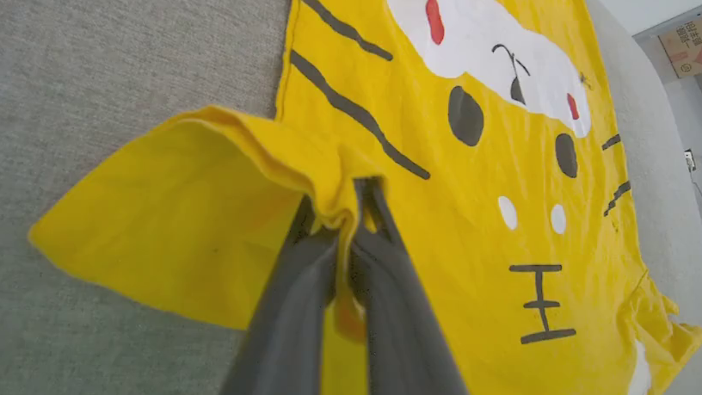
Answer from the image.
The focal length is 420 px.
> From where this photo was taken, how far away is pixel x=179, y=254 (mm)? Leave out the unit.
128
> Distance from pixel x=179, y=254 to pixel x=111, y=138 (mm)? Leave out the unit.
41
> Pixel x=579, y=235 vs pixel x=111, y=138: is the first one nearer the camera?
No
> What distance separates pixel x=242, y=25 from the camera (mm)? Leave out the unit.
152
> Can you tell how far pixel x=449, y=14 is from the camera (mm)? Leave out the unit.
231
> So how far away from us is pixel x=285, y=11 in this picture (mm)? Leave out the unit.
165
